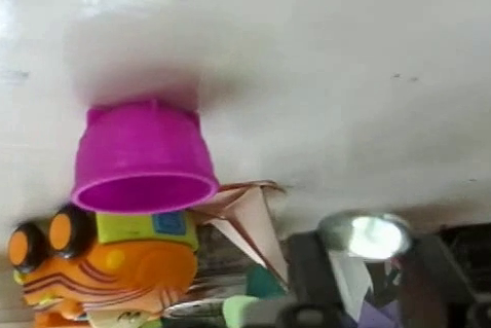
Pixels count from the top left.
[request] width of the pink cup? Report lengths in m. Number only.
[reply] 0.051
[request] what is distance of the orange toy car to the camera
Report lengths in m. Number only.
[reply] 0.419
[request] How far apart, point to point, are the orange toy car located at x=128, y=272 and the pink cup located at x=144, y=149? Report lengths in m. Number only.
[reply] 0.154
